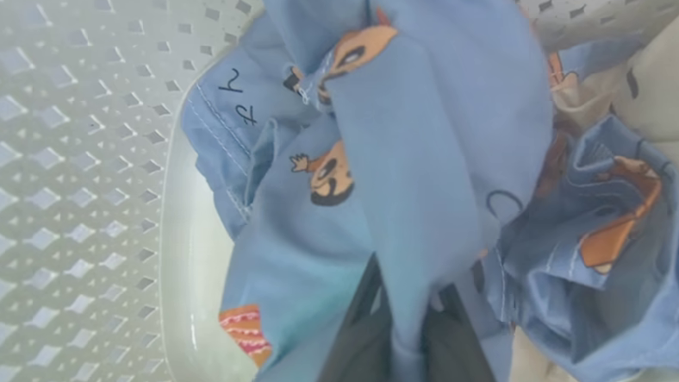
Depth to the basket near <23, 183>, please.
~12.7 cm.

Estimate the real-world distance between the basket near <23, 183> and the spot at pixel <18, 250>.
~1.8 cm.

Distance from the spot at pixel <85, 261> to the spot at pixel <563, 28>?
~16.7 cm.

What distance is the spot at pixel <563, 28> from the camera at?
~12.0 cm.

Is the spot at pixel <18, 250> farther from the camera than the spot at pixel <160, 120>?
No.

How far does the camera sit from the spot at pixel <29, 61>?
~11.7 cm.

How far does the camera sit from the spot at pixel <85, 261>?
~15.0 cm.

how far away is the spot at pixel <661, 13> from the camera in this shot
~10.0 cm.

